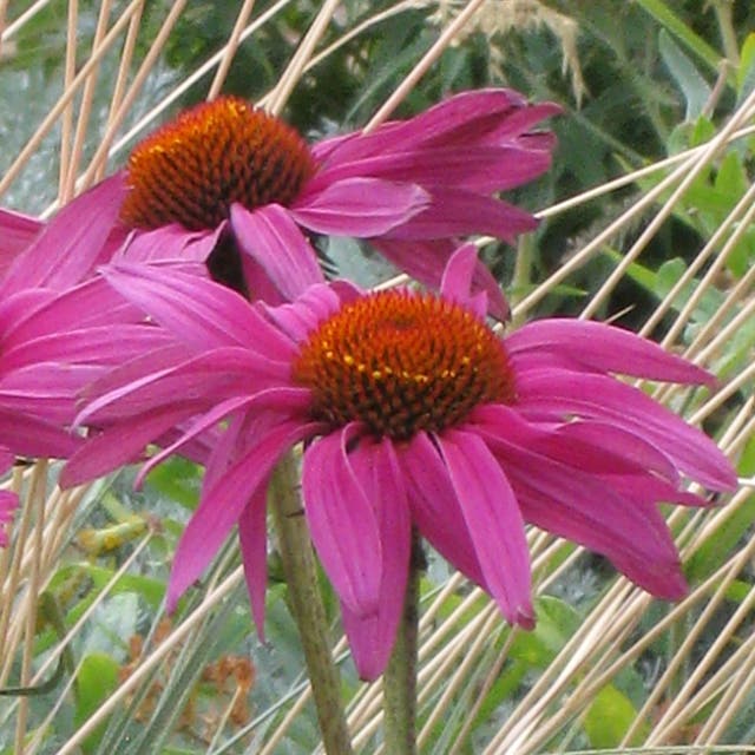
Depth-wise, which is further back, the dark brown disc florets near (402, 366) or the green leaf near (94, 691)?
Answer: the green leaf
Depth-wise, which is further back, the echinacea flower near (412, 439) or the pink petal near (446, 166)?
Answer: the pink petal
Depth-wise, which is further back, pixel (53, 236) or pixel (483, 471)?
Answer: pixel (53, 236)
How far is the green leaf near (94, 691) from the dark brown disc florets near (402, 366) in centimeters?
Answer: 24.2 centimeters
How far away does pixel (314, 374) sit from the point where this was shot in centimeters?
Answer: 37.6 centimeters
